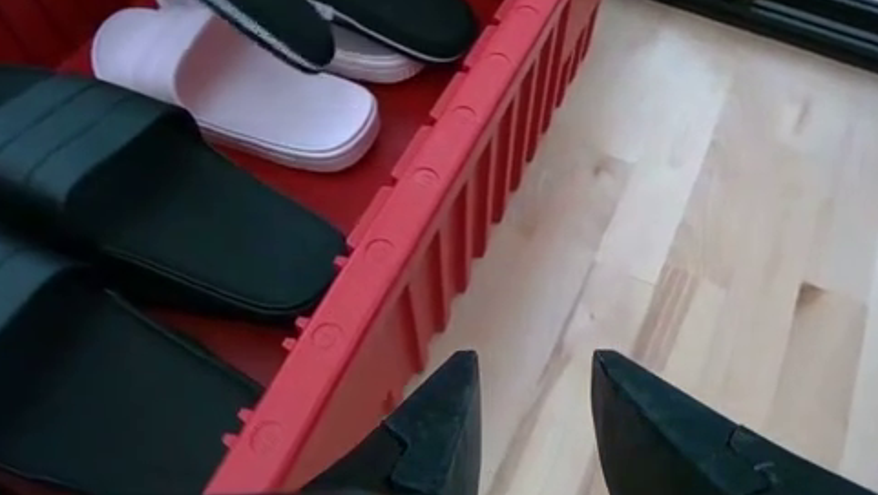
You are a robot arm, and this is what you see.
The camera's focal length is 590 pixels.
- Give me the depth of the black wide-strap slide at 81,159. Round it.
- 30 cm from the camera.
- What is the Euclidean distance from the gripper fingertips to the pink slide at 283,114? Round it.
- Close to 38 cm.
- To center the black wide-strap slide at 81,159 on the gripper's axis, what sideways and vertical motion is required? Round it.
- 21 cm left and 1 cm up, then it's aligned.
